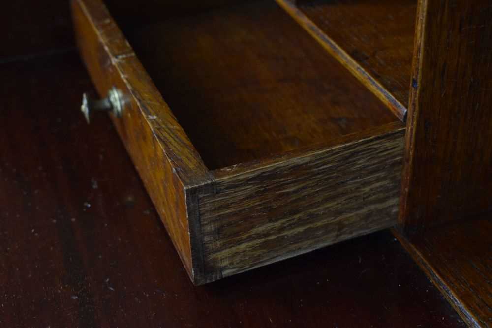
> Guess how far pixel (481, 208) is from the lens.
43.5 centimeters
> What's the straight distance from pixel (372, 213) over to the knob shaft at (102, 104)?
12.7 centimeters
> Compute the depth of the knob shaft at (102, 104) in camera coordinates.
47.7 centimeters
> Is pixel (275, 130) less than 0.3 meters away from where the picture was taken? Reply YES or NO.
NO
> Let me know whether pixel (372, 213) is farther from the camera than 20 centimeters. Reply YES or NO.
YES
